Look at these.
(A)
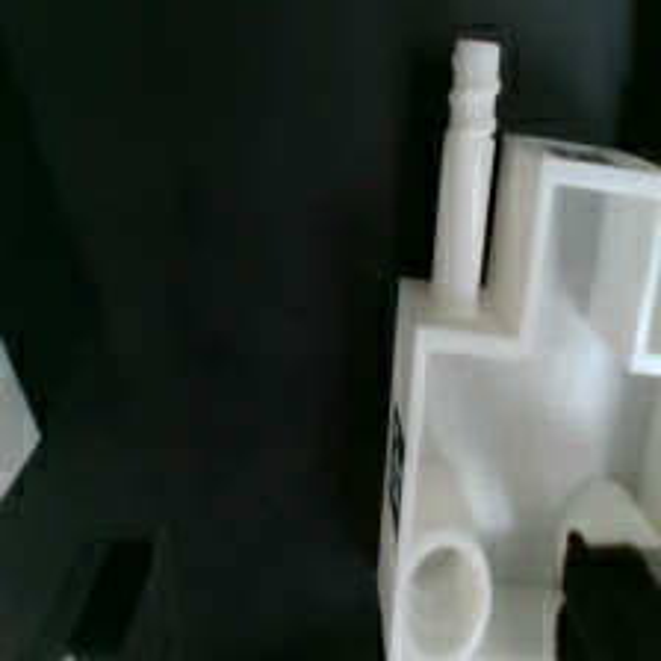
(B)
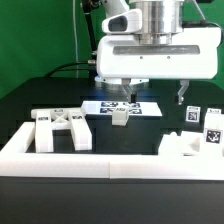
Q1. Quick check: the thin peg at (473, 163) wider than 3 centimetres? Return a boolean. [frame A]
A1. False

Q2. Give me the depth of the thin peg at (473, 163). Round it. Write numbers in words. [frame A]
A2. Fourteen centimetres.

